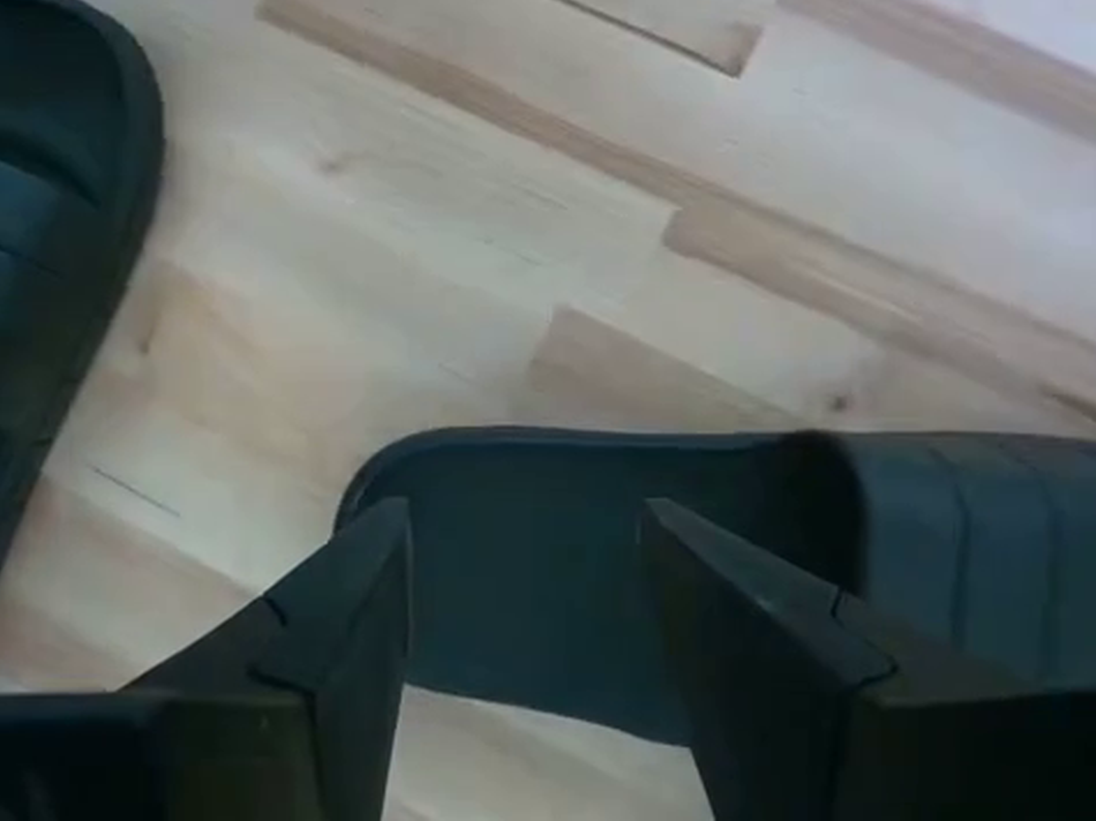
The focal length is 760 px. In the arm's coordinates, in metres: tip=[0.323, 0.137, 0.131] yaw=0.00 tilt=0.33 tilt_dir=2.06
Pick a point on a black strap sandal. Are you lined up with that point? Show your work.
Black strap sandal: pixel (907, 550)
Going straight down, the gripper lands at: (570, 441)
Offset right in the image: about 0.083 m
Offset up in the image: about -0.022 m
Image right, in the arm's axes = (cos(yaw), sin(yaw)) = (cos(0.00), sin(0.00)) = (1.000, 0.000)
Image up, in the arm's axes = (-sin(yaw), cos(yaw)) = (0.000, 1.000)
Move = offset right * image right + offset up * image up = 0.083 * (1.000, 0.000) + (-0.022) * (0.000, 1.000) = (0.083, -0.022) m
New position = tip + move = (0.323, 0.137) + (0.083, -0.022) = (0.406, 0.115) m
Distance to move = sqrt(0.083^2 + (-0.022)^2) = 0.086 m
Lined up (within 0.02 m)? 0.086 >= 0.02, so no
